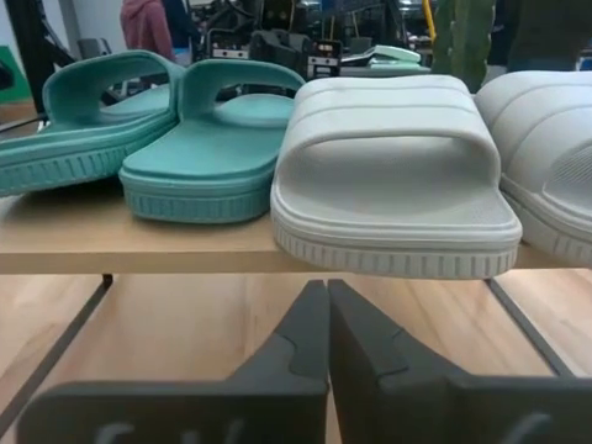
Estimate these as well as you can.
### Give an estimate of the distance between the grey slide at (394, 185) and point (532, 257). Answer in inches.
Roughly 2.6 inches in a straight line.

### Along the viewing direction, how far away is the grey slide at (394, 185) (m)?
I'd estimate 0.168 metres.

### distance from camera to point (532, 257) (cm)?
Roughly 17.1 centimetres.

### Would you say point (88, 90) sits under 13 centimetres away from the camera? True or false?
false

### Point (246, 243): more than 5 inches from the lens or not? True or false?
true

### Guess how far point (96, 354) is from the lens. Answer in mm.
Roughly 321 millimetres from the viewpoint.

